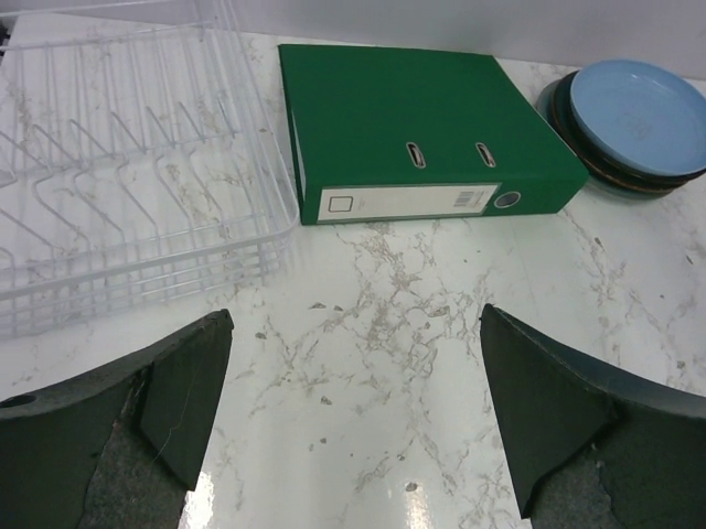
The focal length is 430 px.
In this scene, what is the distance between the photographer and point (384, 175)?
423 millimetres

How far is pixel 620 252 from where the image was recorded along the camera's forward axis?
1.740 ft

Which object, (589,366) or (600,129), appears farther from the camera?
(600,129)

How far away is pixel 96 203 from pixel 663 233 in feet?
2.216

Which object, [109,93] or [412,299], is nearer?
[412,299]

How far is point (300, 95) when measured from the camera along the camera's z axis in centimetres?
49.4

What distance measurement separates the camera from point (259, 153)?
49.6cm

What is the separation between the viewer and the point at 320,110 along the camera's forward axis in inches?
18.78

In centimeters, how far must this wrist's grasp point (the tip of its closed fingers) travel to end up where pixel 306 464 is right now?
26.7

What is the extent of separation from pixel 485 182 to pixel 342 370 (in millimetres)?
242

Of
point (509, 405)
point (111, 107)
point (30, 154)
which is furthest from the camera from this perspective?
point (111, 107)

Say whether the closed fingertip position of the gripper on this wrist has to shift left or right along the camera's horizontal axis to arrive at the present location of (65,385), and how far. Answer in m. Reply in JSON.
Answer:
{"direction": "left", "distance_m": 0.057}

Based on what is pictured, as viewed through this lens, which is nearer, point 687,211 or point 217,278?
point 217,278

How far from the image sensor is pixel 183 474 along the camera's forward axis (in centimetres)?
10.9

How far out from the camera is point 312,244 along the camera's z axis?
0.458 meters

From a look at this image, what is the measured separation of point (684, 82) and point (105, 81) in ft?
2.460

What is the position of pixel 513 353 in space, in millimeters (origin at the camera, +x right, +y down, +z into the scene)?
(42, 24, 116)

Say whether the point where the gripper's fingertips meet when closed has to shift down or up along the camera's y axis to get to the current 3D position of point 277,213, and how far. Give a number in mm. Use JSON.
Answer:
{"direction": "up", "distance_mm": 75}

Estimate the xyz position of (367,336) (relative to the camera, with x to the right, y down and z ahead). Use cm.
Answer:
(0.8, 7.0, 42.5)

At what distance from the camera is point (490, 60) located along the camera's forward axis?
63.0cm

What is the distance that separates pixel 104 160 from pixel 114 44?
0.587 ft

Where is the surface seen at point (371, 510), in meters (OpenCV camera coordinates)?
(0.010, 0.206, 0.360)

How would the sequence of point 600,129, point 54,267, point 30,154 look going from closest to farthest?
point 54,267, point 30,154, point 600,129

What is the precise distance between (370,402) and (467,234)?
22.4 cm

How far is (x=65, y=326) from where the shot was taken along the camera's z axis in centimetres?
37.8

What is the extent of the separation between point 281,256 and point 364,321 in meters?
0.108

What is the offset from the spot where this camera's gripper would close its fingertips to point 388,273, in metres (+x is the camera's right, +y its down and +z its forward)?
(0.033, -0.010, 0.310)
